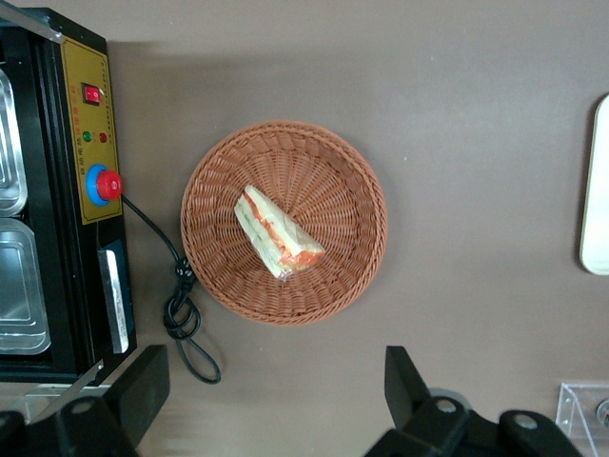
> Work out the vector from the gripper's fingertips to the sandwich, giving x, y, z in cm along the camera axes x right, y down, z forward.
(-1.6, -3.6, 29.5)
